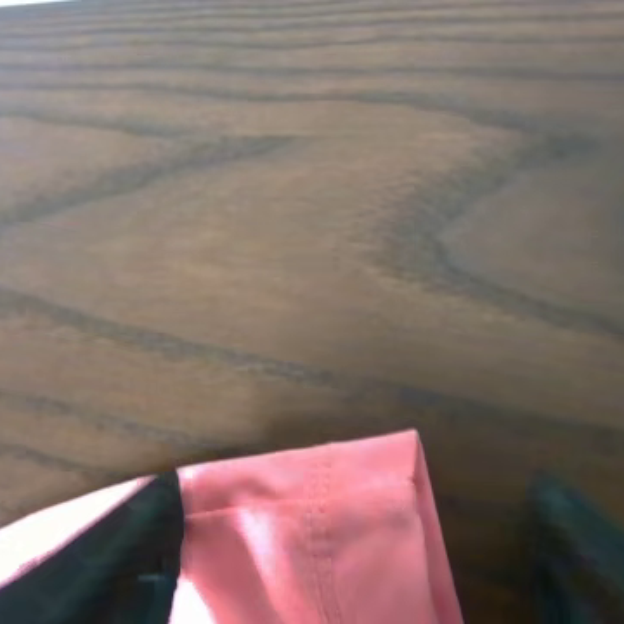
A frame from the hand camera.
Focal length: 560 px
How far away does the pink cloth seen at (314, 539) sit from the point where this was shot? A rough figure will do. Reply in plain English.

Close to 9 centimeters.

